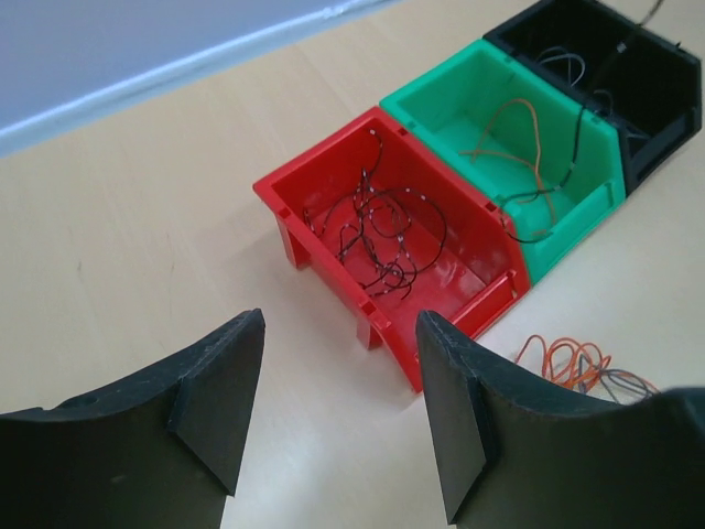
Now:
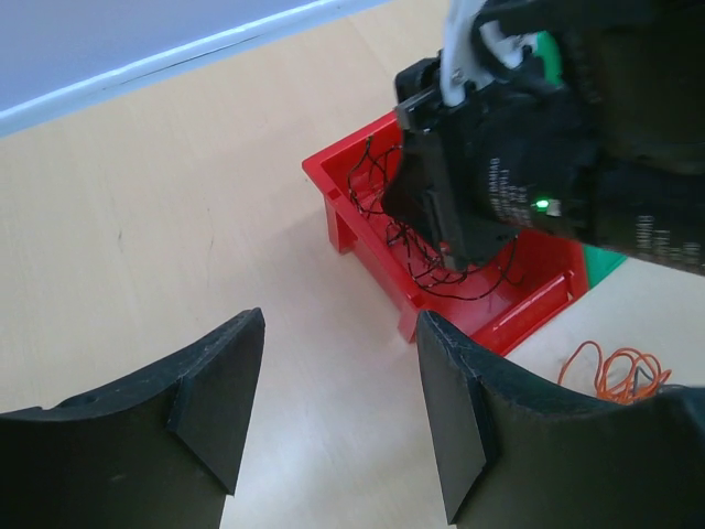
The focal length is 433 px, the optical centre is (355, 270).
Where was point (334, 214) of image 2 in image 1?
[286, 232]
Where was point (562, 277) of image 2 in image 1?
[505, 276]
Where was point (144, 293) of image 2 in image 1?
[107, 321]
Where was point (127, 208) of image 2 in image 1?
[85, 239]
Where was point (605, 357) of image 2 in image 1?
[548, 348]
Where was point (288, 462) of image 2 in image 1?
[257, 474]
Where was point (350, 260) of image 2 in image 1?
[308, 275]
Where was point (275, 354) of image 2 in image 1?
hidden
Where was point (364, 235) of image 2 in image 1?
[316, 250]
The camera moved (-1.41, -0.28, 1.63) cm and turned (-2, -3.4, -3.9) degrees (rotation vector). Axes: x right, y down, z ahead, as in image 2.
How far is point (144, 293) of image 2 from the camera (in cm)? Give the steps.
Match in image 1: (107, 321)
Lens distortion: small
Without the rotation = (107, 321) rotated by (2, 3.4, 3.9) degrees = (138, 289)
Disparity in x = 138 - 144 = -6 px, too small to triangulate
Depth ≈ 33.8 cm
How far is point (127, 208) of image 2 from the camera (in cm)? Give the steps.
Match in image 1: (85, 239)
Lens distortion: small
Without the rotation = (85, 239) rotated by (2, 3.4, 3.9) degrees = (122, 208)
Disparity in x = 122 - 127 = -5 px, too small to triangulate
Depth ≈ 36.9 cm
